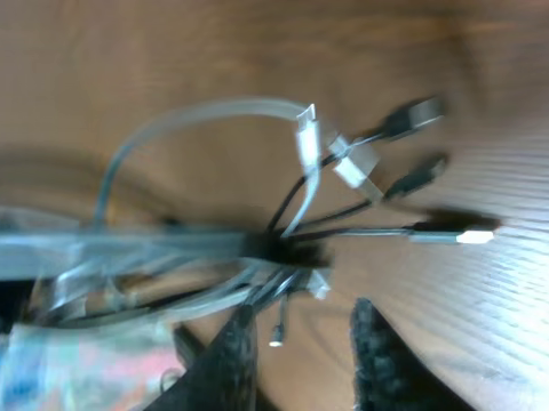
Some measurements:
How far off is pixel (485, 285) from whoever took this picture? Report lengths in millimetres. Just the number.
193

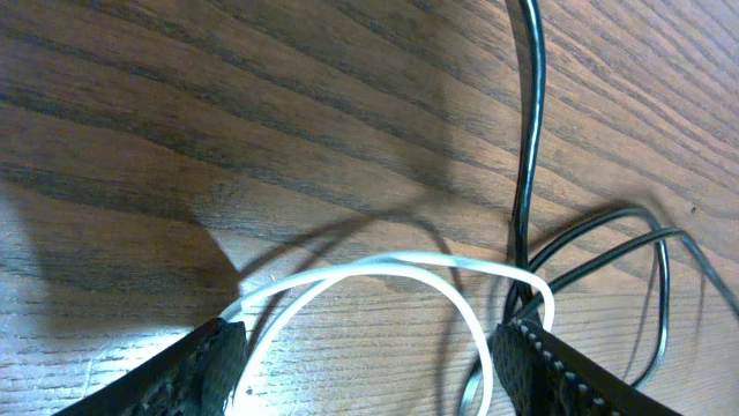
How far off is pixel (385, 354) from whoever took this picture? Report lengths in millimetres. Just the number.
133

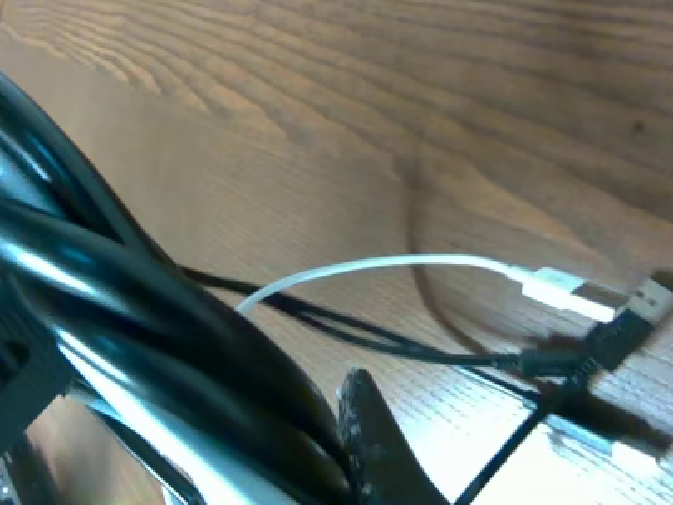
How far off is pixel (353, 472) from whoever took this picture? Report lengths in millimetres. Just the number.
70

